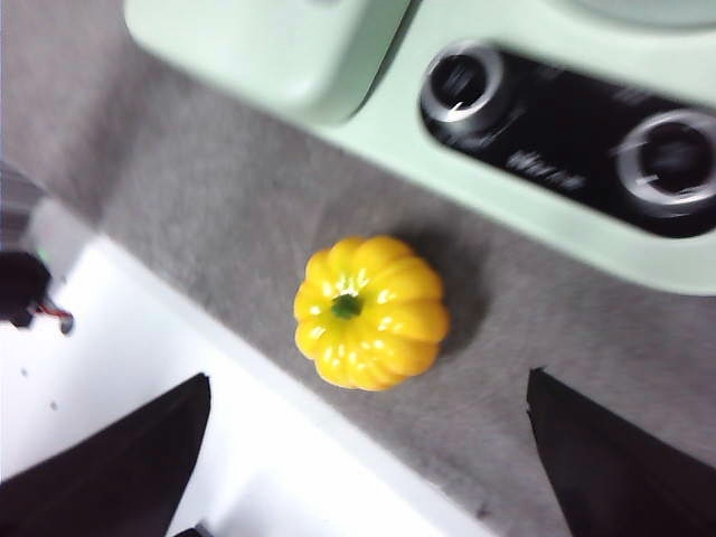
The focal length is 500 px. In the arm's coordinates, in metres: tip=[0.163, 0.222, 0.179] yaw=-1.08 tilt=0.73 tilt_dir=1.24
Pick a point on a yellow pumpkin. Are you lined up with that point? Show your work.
Yellow pumpkin: pixel (369, 310)
Spot straight below the gripper: (524, 365)
Gap right in the picture ≈ -0.058 m
Gap up in the picture ≈ 0.024 m
Picture right, in the arm's axes = (cos(yaw), sin(yaw)) = (cos(-1.08), sin(-1.08)) = (0.471, -0.882)
Picture up, in the arm's axes = (-sin(yaw), cos(yaw)) = (0.882, 0.471)
Move = gap right · picture right + gap up · picture up = -0.058 · (0.471, -0.882) + 0.024 · (0.882, 0.471) = (-0.006, 0.062) m
Goal = tip + move = (0.163, 0.222) + (-0.006, 0.062) = (0.157, 0.284) m
Distance to move = √((-0.006)² + 0.062²) = 0.062 m
Lined up (within 0.02 m)? 0.062 ≥ 0.02, so no
